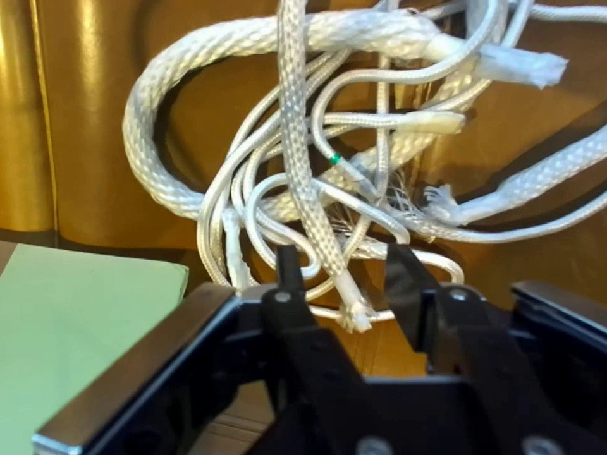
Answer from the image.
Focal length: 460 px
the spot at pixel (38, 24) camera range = 25 cm
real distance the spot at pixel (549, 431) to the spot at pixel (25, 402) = 22 cm
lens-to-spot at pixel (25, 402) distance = 21 cm
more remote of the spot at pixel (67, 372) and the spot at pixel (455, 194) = the spot at pixel (455, 194)
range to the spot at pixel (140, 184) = 28 cm
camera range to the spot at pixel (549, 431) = 8 cm
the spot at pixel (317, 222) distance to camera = 26 cm
